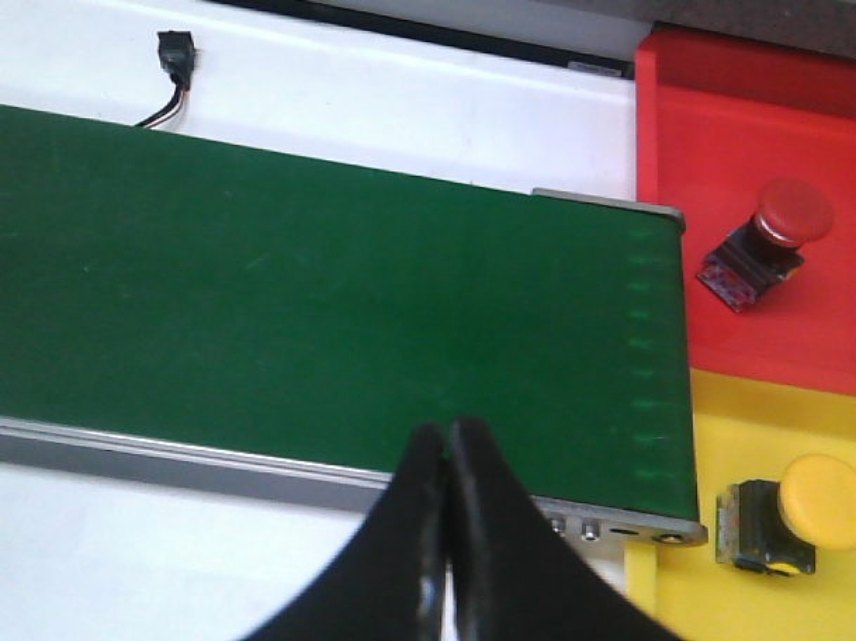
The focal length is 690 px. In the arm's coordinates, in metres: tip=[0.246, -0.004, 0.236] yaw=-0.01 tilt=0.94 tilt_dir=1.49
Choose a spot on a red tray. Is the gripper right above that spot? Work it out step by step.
Red tray: at (738, 114)
Spot straight below the gripper: (425, 620)
Error right in the picture ≈ 0.222 m
Error up in the picture ≈ 0.327 m
Picture right, in the arm's axes = (cos(yaw), sin(yaw)) = (cos(-0.01), sin(-0.01)) = (1.000, -0.010)
Picture up, in the arm's axes = (-sin(yaw), cos(yaw)) = (0.010, 1.000)
Move = error right × picture right + error up × picture up = 0.222 × (1.000, -0.010) + 0.327 × (0.010, 1.000) = (0.225, 0.325) m
New position = tip + move = (0.246, -0.004) + (0.225, 0.325) = (0.471, 0.321) m
Distance to move = √(0.225² + 0.325²) = 0.395 m
Lined up (within 0.02 m)? 0.395 ≥ 0.02, so no
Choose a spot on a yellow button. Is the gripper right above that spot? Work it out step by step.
Yellow button: at (825, 501)
Spot straight below the gripper: (425, 620)
Error right in the picture ≈ 0.158 m
Error up in the picture ≈ 0.041 m
Picture right, in the arm's axes = (cos(yaw), sin(yaw)) = (cos(-0.01), sin(-0.01)) = (1.000, -0.010)
Picture up, in the arm's axes = (-sin(yaw), cos(yaw)) = (0.010, 1.000)
Move = error right × picture right + error up × picture up = 0.158 × (1.000, -0.010) + 0.041 × (0.010, 1.000) = (0.158, 0.039) m
New position = tip + move = (0.246, -0.004) + (0.158, 0.039) = (0.404, 0.035) m
Distance to move = √(0.158² + 0.039²) = 0.163 m
Lined up (within 0.02 m)? 0.163 ≥ 0.02, so no
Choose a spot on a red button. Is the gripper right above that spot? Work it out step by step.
Red button: at (794, 215)
Spot straight below the gripper: (425, 620)
Error right in the picture ≈ 0.183 m
Error up in the picture ≈ 0.180 m
Picture right, in the arm's axes = (cos(yaw), sin(yaw)) = (cos(-0.01), sin(-0.01)) = (1.000, -0.010)
Picture up, in the arm's axes = (-sin(yaw), cos(yaw)) = (0.010, 1.000)
Move = error right × picture right + error up × picture up = 0.183 × (1.000, -0.010) + 0.180 × (0.010, 1.000) = (0.185, 0.178) m
New position = tip + move = (0.246, -0.004) + (0.185, 0.178) = (0.431, 0.174) m
Distance to move = √(0.185² + 0.178²) = 0.257 m
Lined up (within 0.02 m)? 0.257 ≥ 0.02, so no
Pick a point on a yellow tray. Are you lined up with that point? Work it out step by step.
Yellow tray: at (754, 423)
Spot straight below the gripper: (425, 620)
Error right in the picture ≈ 0.176 m
Error up in the picture ≈ 0.102 m
Picture right, in the arm's axes = (cos(yaw), sin(yaw)) = (cos(-0.01), sin(-0.01)) = (1.000, -0.010)
Picture up, in the arm's axes = (-sin(yaw), cos(yaw)) = (0.010, 1.000)
Move = error right × picture right + error up × picture up = 0.176 × (1.000, -0.010) + 0.102 × (0.010, 1.000) = (0.177, 0.100) m
New position = tip + move = (0.246, -0.004) + (0.177, 0.100) = (0.423, 0.096) m
Distance to move = √(0.177² + 0.100²) = 0.203 m
Lined up (within 0.02 m)? 0.203 ≥ 0.02, so no
